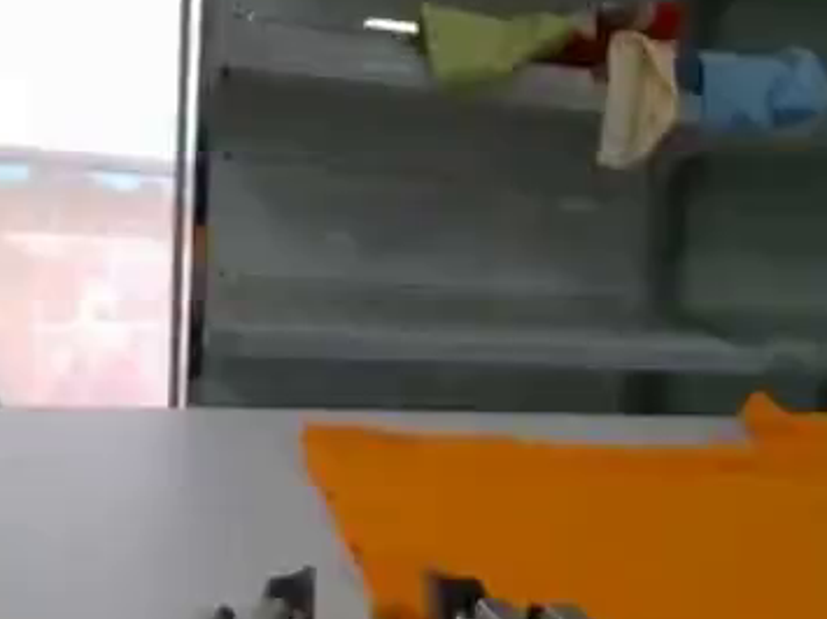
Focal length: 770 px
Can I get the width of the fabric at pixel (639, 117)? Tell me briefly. Best guess: 0.100 m.
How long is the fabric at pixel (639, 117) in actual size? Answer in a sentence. That's around 0.159 m.
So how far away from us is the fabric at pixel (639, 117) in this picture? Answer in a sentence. The depth is 1.047 m.
